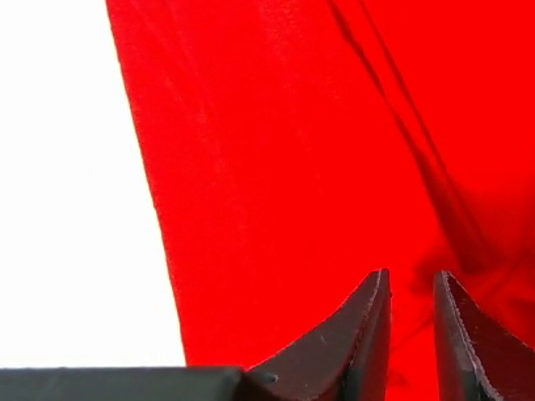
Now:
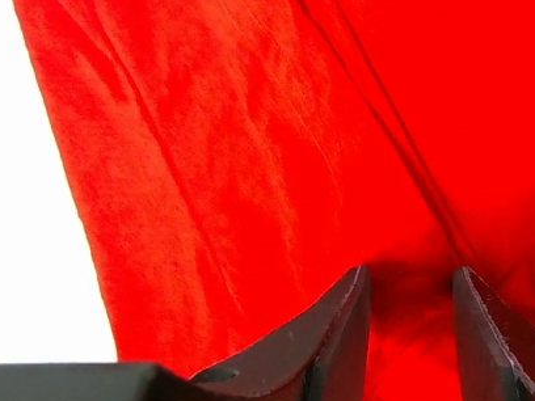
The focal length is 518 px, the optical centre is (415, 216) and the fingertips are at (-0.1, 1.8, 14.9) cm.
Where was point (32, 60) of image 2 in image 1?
[123, 73]
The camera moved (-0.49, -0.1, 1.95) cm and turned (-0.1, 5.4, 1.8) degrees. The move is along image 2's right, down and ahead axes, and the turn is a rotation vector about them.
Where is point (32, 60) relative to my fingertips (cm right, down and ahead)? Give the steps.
In image 1: (123, 73)
Lens distortion: too large to triangulate
Estimated depth ≈ 19.3 cm
Right of the camera ≈ -14.5 cm
Down from the camera ≈ -5.9 cm
Offset = (right, down, depth) − fingertips = (-14.5, -5.9, 19.3) − (-0.1, 1.8, 14.9) = (-14.4, -7.7, 4.4) cm
Would the fingertips close on that exact spot? no
